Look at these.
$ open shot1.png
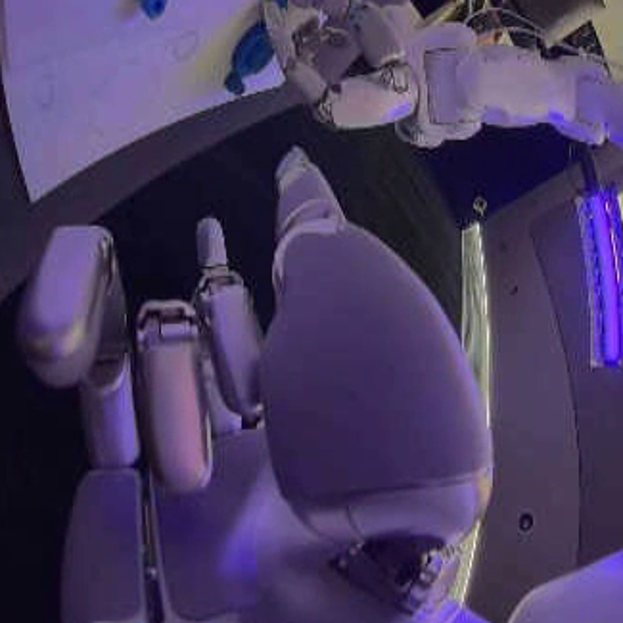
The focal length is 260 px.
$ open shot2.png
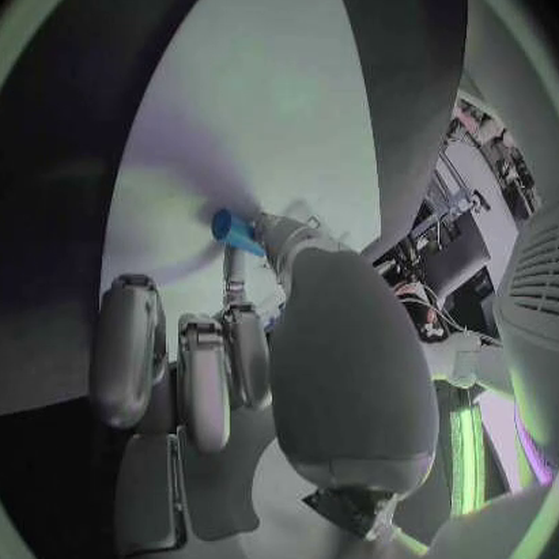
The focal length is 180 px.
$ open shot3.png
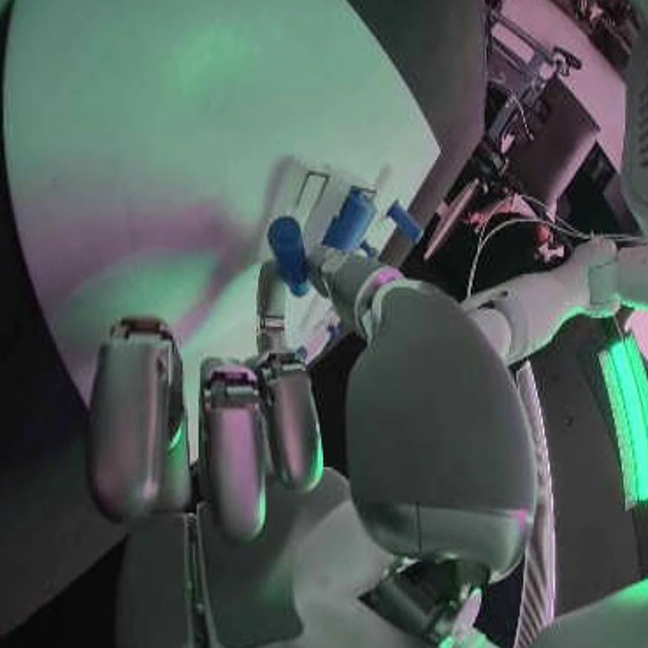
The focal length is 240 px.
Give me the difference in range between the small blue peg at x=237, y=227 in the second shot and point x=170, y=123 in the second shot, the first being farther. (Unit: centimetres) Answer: Roughly 5.4cm farther from the camera.
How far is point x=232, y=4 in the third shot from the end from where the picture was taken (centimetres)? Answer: Approximately 14.2cm.
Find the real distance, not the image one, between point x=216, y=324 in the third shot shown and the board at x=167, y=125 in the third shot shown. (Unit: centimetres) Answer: It's about 10.5cm.
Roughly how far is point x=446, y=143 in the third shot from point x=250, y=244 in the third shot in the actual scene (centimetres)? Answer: Close to 32.1cm.
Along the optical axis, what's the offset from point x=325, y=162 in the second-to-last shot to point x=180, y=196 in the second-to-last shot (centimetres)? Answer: That's about -3.3cm.
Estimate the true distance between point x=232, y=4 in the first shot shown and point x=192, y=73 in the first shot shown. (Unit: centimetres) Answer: Somewhere around 6.6cm.
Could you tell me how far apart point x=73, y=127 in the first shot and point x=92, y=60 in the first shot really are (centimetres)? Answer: My estimate is 4.7cm.
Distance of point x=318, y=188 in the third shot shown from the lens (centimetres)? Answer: Maybe 11.9cm.
